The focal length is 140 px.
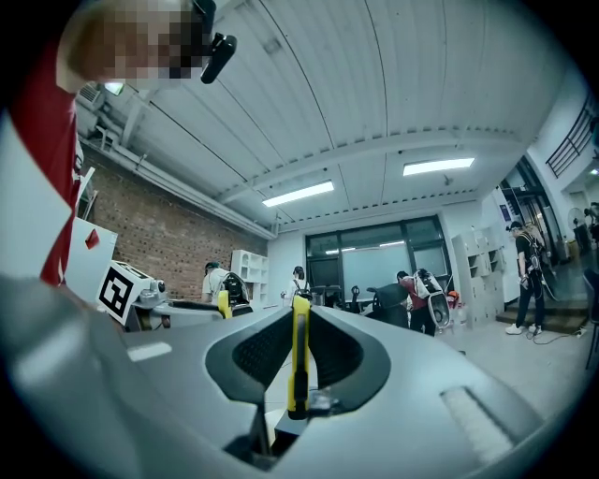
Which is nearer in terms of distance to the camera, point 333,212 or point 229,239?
point 229,239

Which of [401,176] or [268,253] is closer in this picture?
[401,176]

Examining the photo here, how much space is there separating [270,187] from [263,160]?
2.072 feet

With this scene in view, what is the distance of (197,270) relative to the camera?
2105 mm

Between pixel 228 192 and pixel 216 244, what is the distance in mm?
1065

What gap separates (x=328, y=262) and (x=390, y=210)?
6.387 ft

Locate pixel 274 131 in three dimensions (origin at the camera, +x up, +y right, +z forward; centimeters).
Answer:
(125.9, -32.9, 144.1)

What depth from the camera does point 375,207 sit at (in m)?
3.05

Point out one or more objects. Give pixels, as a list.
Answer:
- slim yellow strip (298, 360)

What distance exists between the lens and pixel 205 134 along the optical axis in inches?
52.13

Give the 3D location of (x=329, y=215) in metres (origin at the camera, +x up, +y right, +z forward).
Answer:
(0.532, 0.694, 3.484)

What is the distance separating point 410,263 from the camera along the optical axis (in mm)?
2732

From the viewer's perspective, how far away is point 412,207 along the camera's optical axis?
267.1 cm

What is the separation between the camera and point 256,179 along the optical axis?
85.45 inches

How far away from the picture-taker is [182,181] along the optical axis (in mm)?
2024

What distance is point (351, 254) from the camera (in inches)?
134.16

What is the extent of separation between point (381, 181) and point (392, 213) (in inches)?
37.93
